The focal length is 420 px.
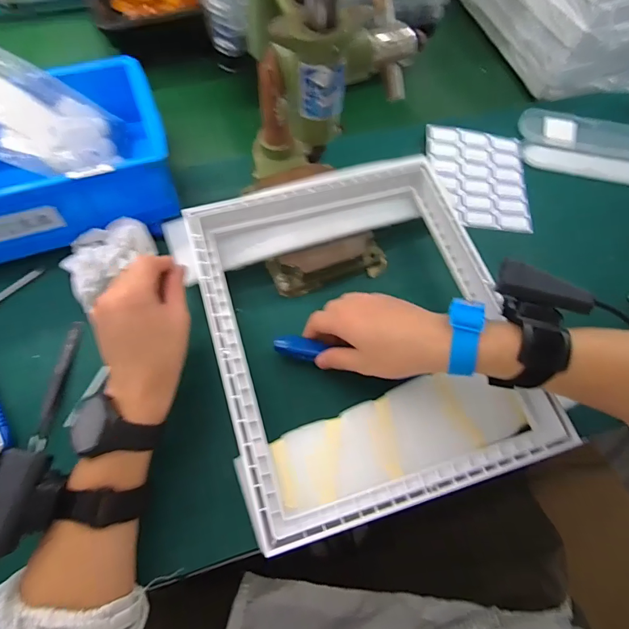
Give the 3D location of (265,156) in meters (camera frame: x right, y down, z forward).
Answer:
(-0.058, -0.187, 0.494)

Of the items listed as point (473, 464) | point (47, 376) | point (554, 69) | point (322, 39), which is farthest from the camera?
point (554, 69)

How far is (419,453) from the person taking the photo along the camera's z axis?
363 mm

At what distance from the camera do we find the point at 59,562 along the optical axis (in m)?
0.306

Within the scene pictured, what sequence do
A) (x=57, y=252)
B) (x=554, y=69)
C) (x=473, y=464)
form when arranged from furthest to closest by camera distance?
(x=554, y=69) > (x=57, y=252) > (x=473, y=464)

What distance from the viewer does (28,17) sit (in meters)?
0.628

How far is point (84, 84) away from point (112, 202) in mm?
168

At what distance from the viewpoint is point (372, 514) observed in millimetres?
322

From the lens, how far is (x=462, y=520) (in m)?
0.542

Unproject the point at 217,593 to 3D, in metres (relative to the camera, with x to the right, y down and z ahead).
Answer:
(-0.120, 0.345, 0.515)

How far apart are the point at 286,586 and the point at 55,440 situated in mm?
326

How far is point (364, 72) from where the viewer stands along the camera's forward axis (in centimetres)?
33.7

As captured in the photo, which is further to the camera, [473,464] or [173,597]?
[173,597]

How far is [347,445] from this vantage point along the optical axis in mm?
366

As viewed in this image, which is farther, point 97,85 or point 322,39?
point 97,85

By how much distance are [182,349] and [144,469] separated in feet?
0.337

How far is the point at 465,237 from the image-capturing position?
1.401ft

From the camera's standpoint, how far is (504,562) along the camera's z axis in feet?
1.685

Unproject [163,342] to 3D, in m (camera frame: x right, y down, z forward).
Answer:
(-0.125, 0.023, 0.343)

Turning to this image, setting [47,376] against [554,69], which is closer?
[47,376]

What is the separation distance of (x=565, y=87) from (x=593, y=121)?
63 millimetres

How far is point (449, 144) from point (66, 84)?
47.4cm

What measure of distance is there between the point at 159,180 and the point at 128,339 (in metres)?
0.216
